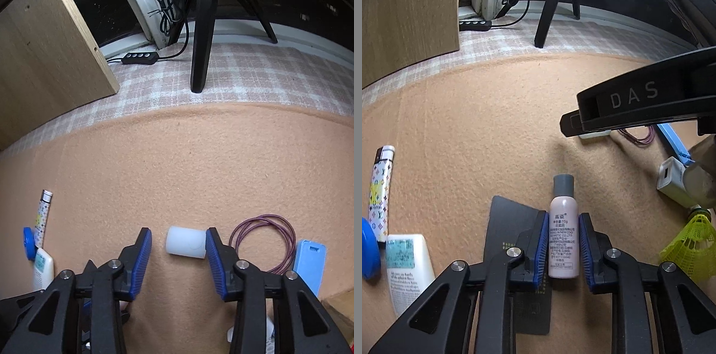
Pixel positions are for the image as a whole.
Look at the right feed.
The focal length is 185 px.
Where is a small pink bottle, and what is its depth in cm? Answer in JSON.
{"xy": [564, 241], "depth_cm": 10.9}
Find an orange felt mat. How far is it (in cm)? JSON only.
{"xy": [472, 132], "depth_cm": 14.3}
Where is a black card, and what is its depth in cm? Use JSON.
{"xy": [508, 227], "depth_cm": 12.1}
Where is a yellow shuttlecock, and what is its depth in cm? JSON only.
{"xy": [694, 248], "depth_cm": 13.6}
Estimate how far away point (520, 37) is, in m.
0.22
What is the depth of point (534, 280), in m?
0.07
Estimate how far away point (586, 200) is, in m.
0.14
